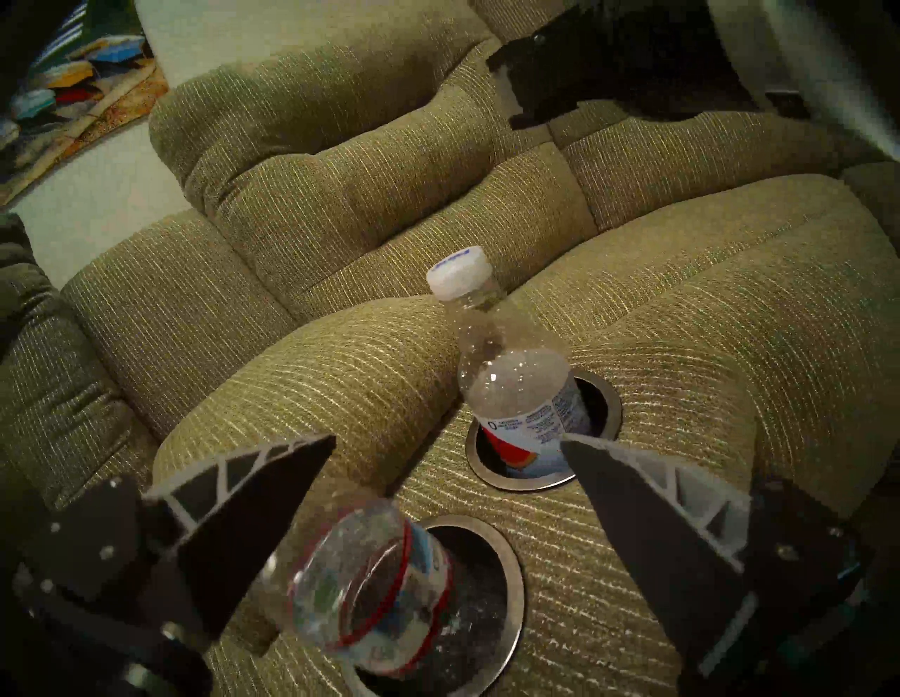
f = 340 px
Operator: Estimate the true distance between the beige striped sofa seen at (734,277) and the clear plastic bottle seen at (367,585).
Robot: 43.1 cm.
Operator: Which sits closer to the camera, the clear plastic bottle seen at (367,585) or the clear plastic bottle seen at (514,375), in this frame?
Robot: The clear plastic bottle seen at (367,585).
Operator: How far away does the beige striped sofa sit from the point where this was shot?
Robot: 32.8 cm.
